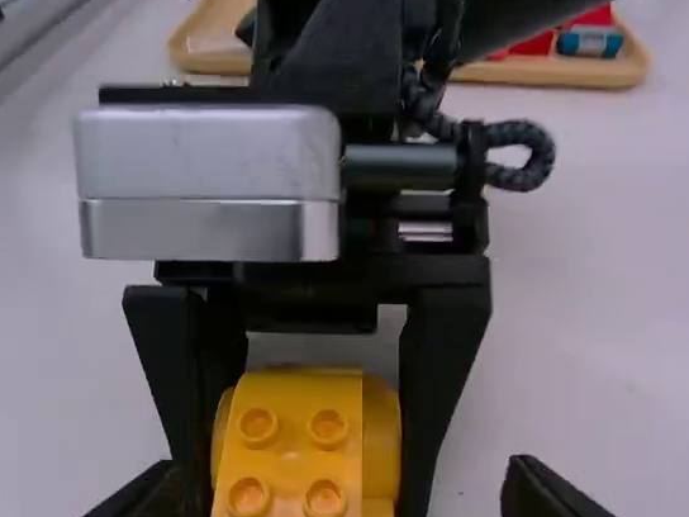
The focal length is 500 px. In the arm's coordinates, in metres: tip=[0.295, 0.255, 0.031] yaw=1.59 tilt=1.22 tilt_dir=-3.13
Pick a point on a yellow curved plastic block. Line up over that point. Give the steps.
Yellow curved plastic block: pixel (307, 440)
Going straight down, the gripper lands at: (346, 510)
Offset right in the picture ≈ -0.009 m
Offset up in the picture ≈ 0.016 m
Picture right, in the arm's axes = (cos(yaw), sin(yaw)) = (cos(1.59), sin(1.59)) = (-0.019, 1.000)
Picture up, in the arm's axes = (-sin(yaw), cos(yaw)) = (-1.000, -0.019)
Move = offset right * picture right + offset up * picture up = -0.009 * (-0.019, 1.000) + 0.016 * (-1.000, -0.019) = (-0.016, -0.009) m
Goal = tip + move = (0.295, 0.255) + (-0.016, -0.009) = (0.279, 0.246) m
Length of the move = sqrt((-0.016)^2 + (-0.009)^2) = 0.018 m
Lined up before the move (within 0.02 m)? 0.018 < 0.02, so yes
